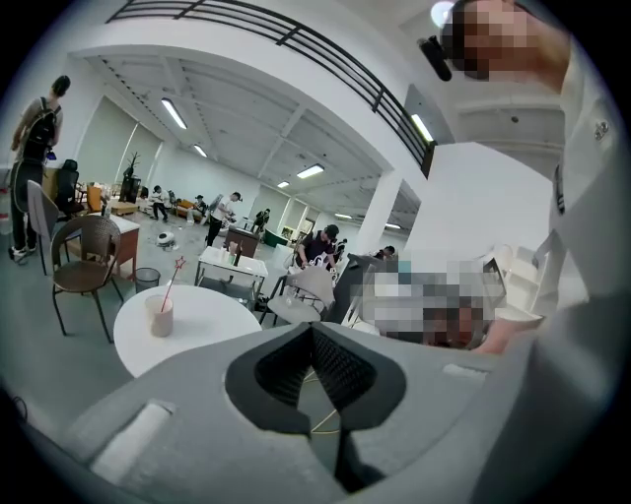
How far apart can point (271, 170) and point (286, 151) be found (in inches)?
73.22

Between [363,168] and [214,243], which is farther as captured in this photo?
[214,243]

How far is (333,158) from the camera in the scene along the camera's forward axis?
273.5 cm

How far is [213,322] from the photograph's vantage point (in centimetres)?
46.0

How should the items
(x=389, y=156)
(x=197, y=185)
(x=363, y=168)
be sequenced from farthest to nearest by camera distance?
(x=197, y=185), (x=363, y=168), (x=389, y=156)

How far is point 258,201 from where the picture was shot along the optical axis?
4.90 meters

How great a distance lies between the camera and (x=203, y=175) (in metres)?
4.45

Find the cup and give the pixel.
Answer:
(159, 315)

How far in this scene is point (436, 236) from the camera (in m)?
1.97

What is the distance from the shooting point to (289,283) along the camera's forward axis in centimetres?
134.2

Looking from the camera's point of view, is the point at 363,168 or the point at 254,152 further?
the point at 254,152

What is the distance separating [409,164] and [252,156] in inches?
164.76

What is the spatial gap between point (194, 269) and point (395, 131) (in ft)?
13.91

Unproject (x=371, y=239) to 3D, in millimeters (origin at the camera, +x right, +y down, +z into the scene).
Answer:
(824, -122, 1971)

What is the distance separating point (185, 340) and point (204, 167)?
249.75 inches

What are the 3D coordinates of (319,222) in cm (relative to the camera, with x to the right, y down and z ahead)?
(29.0, -91.9, 525.7)

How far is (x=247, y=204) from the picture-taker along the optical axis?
17.150 ft

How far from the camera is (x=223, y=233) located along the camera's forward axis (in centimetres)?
483.5
